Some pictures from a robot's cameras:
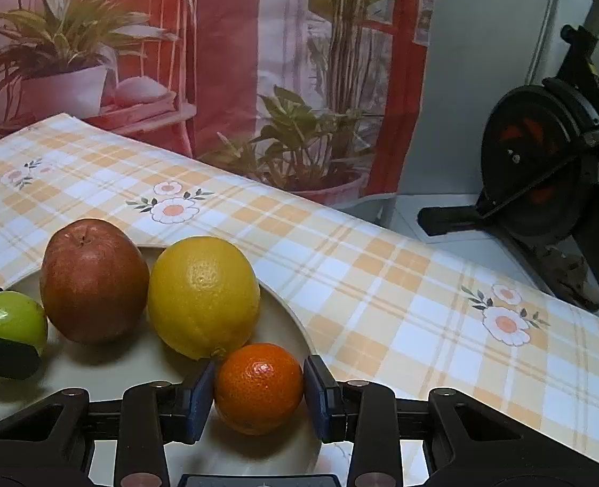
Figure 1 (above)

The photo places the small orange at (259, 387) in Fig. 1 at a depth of 5.0 inches.
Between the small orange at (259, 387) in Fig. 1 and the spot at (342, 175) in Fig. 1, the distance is 30.5 inches.
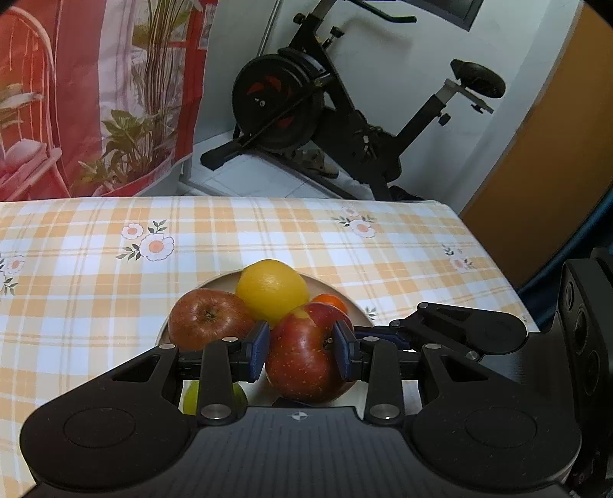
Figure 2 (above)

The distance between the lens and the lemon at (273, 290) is 8.7 inches.
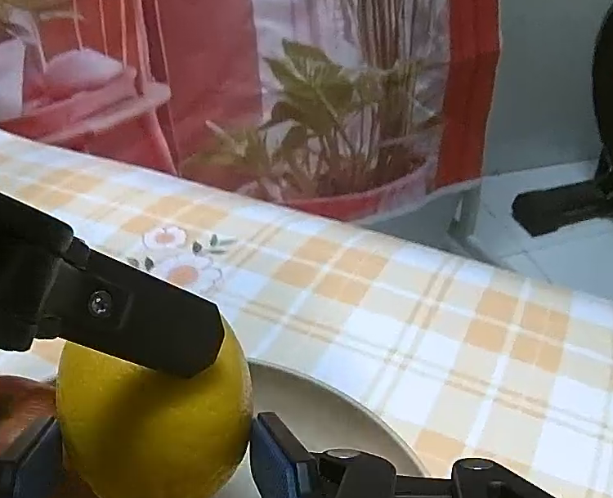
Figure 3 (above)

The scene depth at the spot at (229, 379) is 5.2 inches.
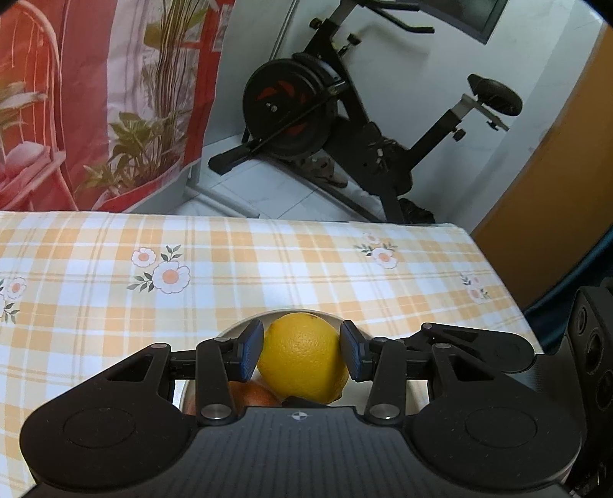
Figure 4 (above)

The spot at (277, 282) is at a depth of 11.8 inches.
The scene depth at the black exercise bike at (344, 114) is 41.8 inches.
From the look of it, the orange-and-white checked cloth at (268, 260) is 12.4 inches from the camera.
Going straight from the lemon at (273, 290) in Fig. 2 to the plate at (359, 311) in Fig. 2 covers 3.6 inches.
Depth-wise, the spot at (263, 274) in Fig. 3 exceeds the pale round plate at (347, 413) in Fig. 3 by 4.3 inches.
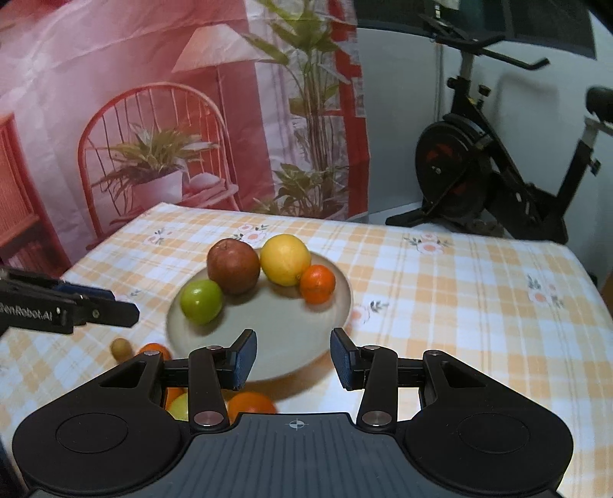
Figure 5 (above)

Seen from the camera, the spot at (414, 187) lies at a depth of 57.9 inches.
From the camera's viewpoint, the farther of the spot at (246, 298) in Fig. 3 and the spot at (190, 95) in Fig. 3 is the spot at (190, 95) in Fig. 3.
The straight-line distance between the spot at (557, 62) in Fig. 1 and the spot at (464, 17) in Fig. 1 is 15.9 inches.
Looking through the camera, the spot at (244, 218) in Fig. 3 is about 14.7 inches away.
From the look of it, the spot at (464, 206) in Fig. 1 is 54.2 inches from the camera.
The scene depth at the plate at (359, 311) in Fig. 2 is 10.4 inches.
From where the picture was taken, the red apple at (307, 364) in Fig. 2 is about 5.5 inches away.
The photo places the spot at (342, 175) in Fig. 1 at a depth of 34.1 inches.
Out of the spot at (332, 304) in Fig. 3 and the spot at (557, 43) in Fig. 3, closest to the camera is the spot at (332, 304) in Fig. 3.
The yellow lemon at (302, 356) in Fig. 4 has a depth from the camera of 5.8 inches.
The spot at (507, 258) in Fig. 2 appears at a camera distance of 27.6 inches.
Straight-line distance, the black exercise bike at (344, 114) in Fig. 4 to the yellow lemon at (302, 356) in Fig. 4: 44.8 inches.
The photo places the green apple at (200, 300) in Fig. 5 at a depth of 10.9 inches.
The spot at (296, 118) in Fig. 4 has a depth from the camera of 43.1 inches.
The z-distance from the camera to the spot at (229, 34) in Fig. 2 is 37.7 inches.
